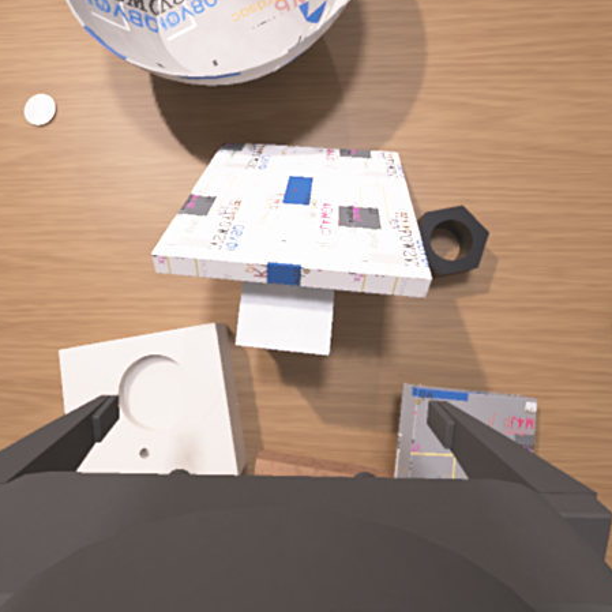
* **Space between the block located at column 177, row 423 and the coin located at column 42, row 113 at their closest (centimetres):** 16.5 cm
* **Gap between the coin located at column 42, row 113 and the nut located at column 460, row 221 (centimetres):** 26.7 cm
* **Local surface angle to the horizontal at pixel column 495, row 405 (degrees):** 22 deg
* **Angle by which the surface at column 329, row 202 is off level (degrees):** 44 deg
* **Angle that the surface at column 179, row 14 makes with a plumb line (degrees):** 90 deg
